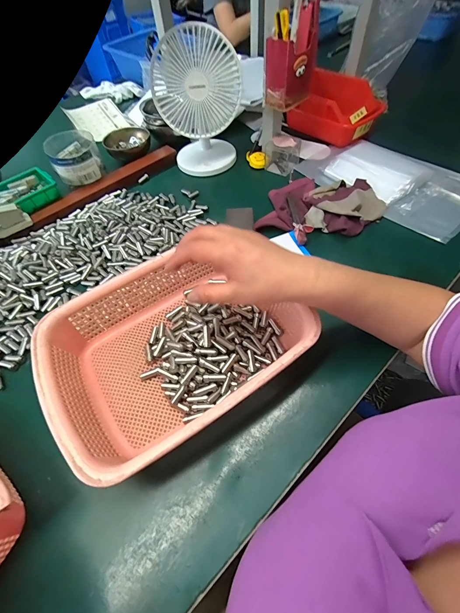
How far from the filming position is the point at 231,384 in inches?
13.84

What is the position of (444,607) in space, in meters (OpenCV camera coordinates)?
(0.111, 0.156, 0.150)

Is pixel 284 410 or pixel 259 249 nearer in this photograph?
pixel 259 249

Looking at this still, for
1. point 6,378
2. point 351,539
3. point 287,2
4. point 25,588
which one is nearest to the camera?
point 351,539

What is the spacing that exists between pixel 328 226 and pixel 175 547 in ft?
1.602

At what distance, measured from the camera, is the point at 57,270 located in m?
0.485

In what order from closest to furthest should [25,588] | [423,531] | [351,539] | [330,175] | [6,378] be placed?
[423,531]
[351,539]
[25,588]
[6,378]
[330,175]

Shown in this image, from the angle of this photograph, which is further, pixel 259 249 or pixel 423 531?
pixel 259 249

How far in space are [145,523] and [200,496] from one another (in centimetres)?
5.8

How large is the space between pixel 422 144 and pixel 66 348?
115.7cm

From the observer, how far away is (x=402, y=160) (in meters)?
0.532

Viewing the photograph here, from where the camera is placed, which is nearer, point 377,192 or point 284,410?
point 284,410

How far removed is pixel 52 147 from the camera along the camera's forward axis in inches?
23.19

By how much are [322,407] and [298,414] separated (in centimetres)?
3.0

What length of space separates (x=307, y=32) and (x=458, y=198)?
0.384 m

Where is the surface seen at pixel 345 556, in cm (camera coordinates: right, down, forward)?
(7.7, 16.7, 19.3)

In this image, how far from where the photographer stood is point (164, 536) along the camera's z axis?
0.281 metres

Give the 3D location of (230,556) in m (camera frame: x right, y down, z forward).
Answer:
(0.000, 0.235, 0.272)

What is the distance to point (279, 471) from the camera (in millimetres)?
307

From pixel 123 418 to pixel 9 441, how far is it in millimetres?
138

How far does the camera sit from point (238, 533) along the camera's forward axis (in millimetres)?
281

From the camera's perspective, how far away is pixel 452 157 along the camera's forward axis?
93.4 centimetres

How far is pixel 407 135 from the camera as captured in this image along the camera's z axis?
917 mm
